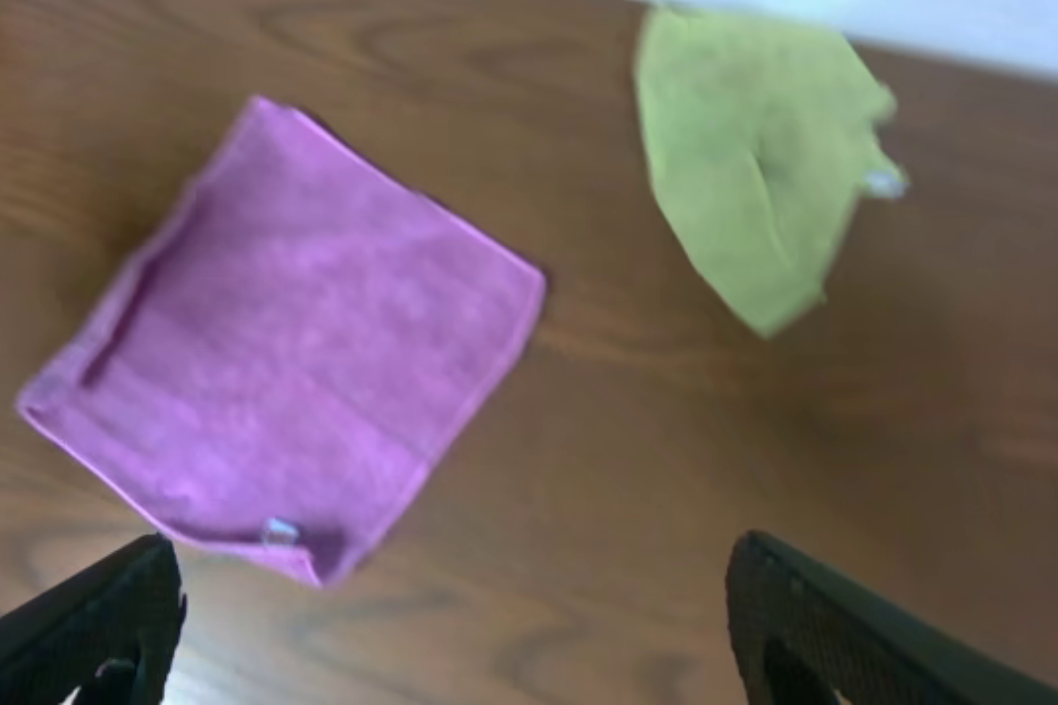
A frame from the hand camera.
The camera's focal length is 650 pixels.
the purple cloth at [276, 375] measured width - 273mm
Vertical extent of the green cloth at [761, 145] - 49mm
